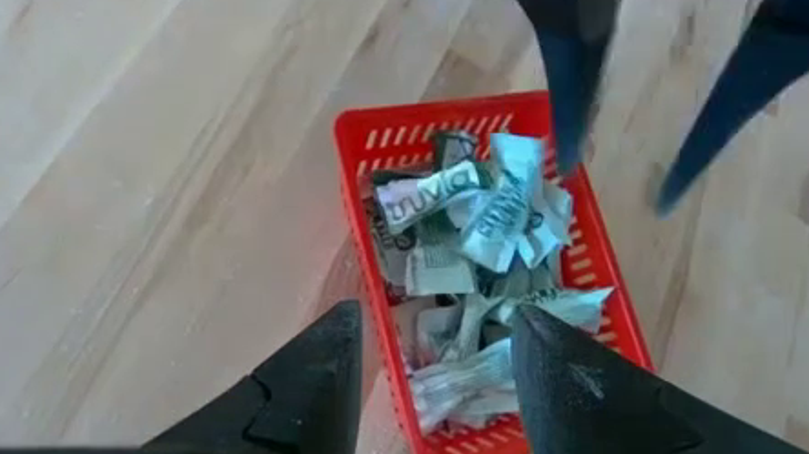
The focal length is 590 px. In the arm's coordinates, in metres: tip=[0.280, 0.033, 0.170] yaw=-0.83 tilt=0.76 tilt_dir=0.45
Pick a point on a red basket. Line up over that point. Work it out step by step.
Red basket: at (381, 135)
Where the gripper would land: (314, 412)
Gap right in the picture ≈ 0.017 m
Gap up in the picture ≈ 0.117 m
Picture right, in the arm's axes = (cos(yaw), sin(yaw)) = (cos(-0.83), sin(-0.83)) = (0.675, -0.738)
Picture up, in the arm's axes = (-sin(yaw), cos(yaw)) = (0.738, 0.675)
Move = gap right × picture right + gap up × picture up = 0.017 × (0.675, -0.738) + 0.117 × (0.738, 0.675) = (0.098, 0.066) m
New position = tip + move = (0.280, 0.033) + (0.098, 0.066) = (0.378, 0.099) m
Distance to move = √(0.098² + 0.066²) = 0.118 m
Already lined up (within 0.02 m)? 0.118 ≥ 0.02, so no
